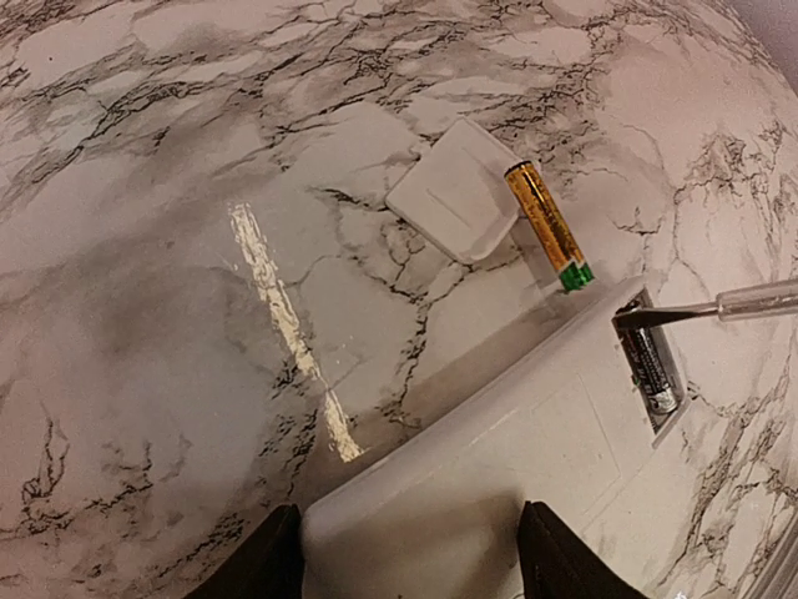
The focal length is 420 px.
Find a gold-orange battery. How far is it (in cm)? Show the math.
Pixel: (548, 225)
Edge pixels: (516, 164), (582, 288)
Apparent span = √((582 − 516)² + (288 − 164)²) = 140 px
Real span ≈ 4.4 cm
Depth = focal length × real span ÷ apparent span = 420 × 4.4 ÷ 140 = 13.2 cm
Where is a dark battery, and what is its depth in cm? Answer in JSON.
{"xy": [651, 372], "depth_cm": 12.2}
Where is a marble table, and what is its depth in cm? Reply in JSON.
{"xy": [163, 250], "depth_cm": 10.5}
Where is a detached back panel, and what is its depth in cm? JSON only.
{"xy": [451, 190], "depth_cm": 13.3}
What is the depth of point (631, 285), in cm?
12.5
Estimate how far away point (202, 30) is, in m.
0.124
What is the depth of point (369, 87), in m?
0.135
